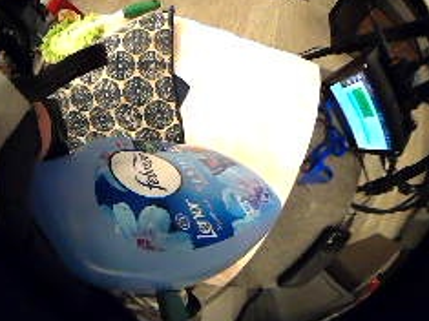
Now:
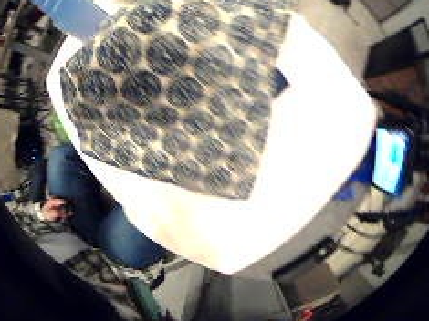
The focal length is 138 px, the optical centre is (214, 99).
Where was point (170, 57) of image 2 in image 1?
[109, 95]
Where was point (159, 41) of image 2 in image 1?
[100, 86]
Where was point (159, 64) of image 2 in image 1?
[105, 101]
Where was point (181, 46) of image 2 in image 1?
[114, 85]
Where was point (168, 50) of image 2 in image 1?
[107, 90]
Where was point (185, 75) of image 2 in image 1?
[123, 104]
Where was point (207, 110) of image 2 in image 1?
[142, 122]
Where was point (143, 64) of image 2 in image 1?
[95, 103]
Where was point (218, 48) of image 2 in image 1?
[130, 79]
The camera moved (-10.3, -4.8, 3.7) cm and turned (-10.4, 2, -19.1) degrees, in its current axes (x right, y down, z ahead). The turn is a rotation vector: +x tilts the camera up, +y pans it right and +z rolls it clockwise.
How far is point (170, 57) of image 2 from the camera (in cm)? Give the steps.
Same point in image 1: (109, 95)
Lens distortion: too large to triangulate
Depth by eye: about 11.2 cm
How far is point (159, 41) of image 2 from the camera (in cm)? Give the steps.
Same point in image 1: (100, 86)
Lens distortion: too large to triangulate
Depth by eye: about 10.3 cm
